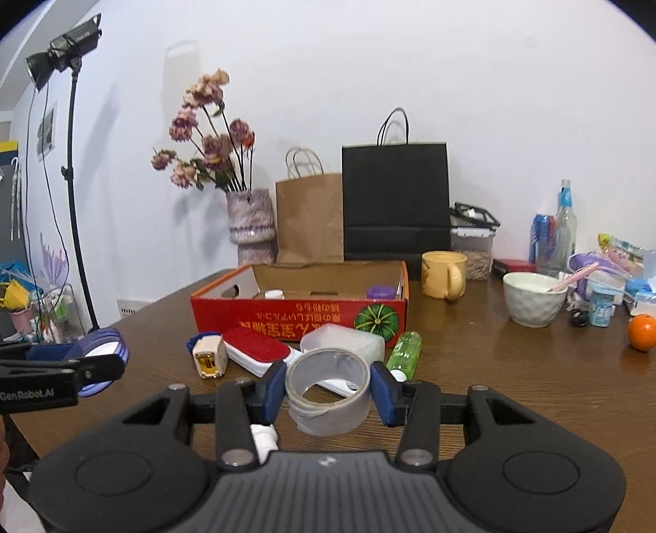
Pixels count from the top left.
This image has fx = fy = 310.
How far is the white bowl located at [533, 299] to the small cream charger located at [210, 357]?
about 463 millimeters
Estimate the camera's range to the bench located at [513, 377].
about 308 millimeters
What depth does the camera see the white handle located at [263, 351] at?
about 362 millimeters
In terms of distance to the camera, which is greater: the small cream charger located at [210, 357] or point [195, 67]?
point [195, 67]
